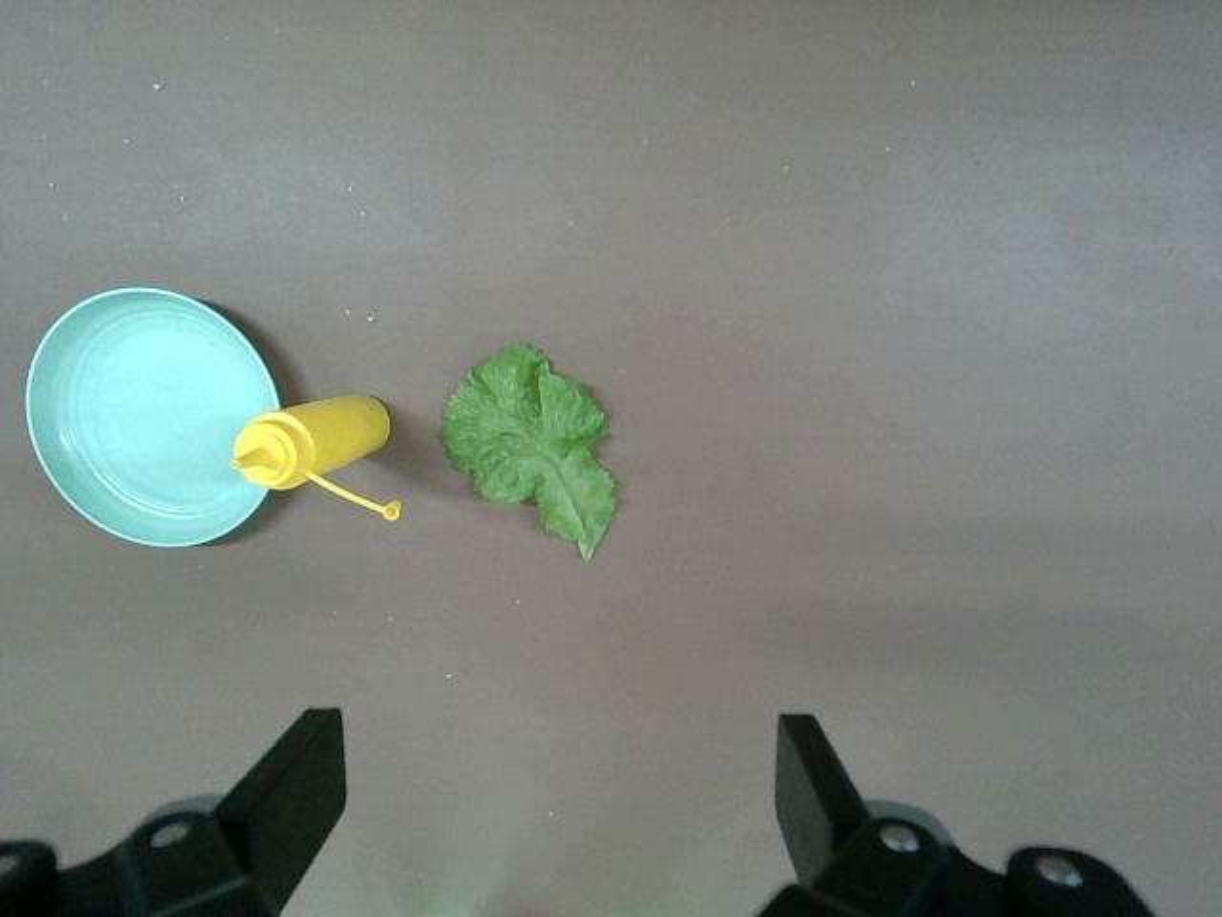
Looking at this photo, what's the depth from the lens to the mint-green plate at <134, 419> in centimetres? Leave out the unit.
57.9
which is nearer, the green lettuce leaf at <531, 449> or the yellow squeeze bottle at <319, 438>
yellow squeeze bottle
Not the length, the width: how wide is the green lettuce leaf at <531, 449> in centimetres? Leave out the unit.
10.5
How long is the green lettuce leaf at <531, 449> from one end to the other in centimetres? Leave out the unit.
15.3
